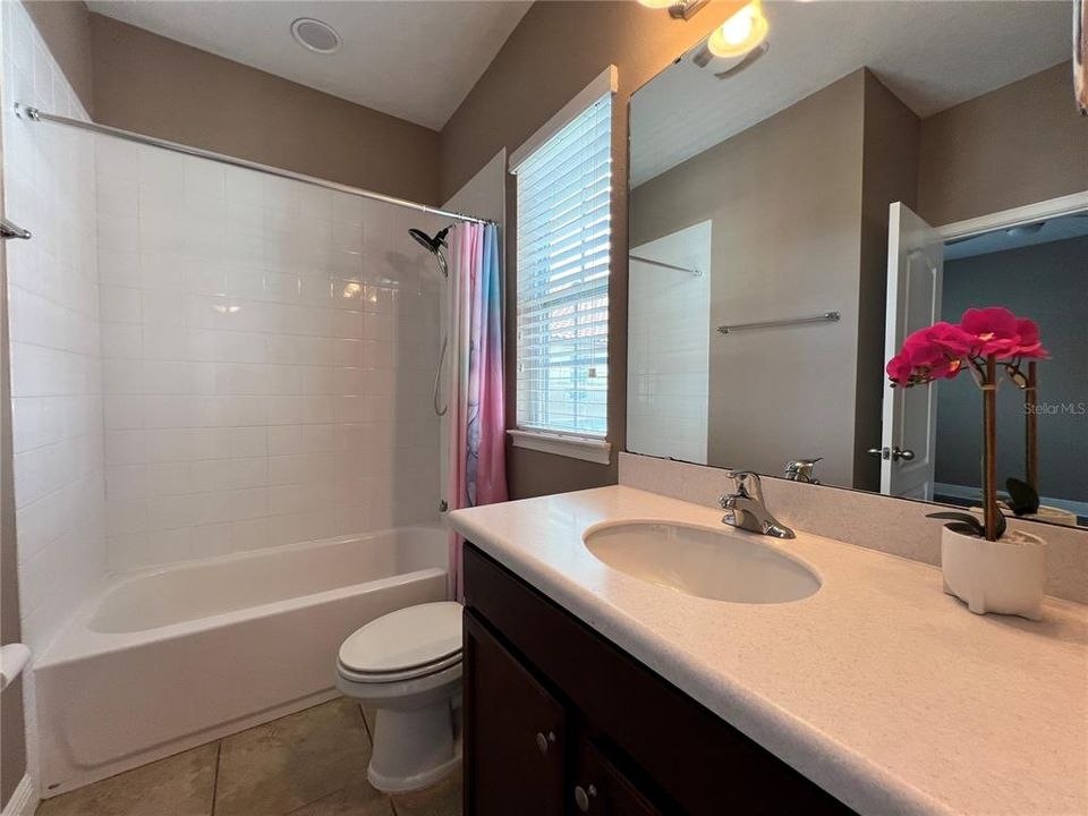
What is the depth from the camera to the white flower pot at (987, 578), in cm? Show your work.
Edges: (941, 572), (1045, 572)
Actual size parallel to the image plane: about 13.1 cm
Size in pixels = 1045 - 941 = 104 px
Focal length: about 440 px
Distance from the camera = focal length * actual size / size in pixels = 440 * 13.1 / 104 = 55.4 cm
